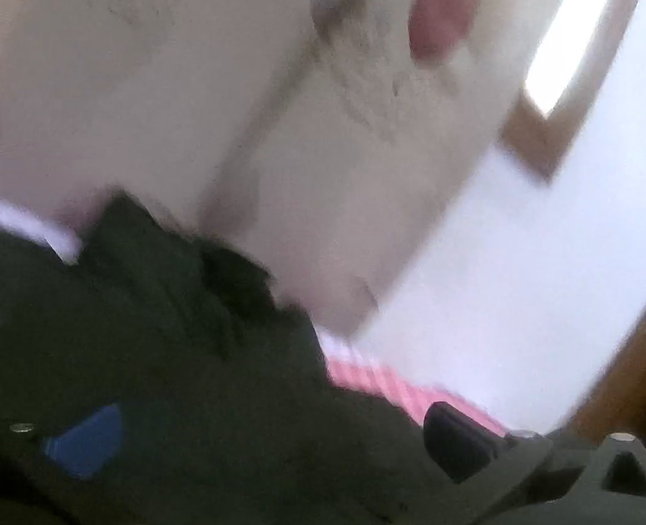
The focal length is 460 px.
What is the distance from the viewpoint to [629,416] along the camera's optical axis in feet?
3.502

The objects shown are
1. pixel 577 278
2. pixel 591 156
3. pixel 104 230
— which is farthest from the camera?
pixel 577 278

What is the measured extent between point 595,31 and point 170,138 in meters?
0.571

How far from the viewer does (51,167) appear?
0.372 m

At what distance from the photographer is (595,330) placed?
0.792 meters

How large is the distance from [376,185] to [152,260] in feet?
0.821

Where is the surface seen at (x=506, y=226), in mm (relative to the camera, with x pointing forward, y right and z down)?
(590, 250, -52)

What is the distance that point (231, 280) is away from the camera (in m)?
0.389

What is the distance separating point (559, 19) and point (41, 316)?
0.635 meters

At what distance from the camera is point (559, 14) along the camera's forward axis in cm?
47.0

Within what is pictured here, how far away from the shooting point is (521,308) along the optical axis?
2.213ft

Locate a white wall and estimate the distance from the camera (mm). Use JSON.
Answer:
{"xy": [620, 222], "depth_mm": 685}

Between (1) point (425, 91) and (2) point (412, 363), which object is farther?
(2) point (412, 363)

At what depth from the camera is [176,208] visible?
0.438 meters

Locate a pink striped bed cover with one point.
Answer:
(373, 377)

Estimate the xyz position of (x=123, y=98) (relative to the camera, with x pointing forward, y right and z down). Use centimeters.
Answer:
(36.6, -17.3, -15.0)

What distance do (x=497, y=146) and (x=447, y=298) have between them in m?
0.212

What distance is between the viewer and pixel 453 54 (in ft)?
1.385

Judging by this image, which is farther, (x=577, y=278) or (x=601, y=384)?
(x=601, y=384)
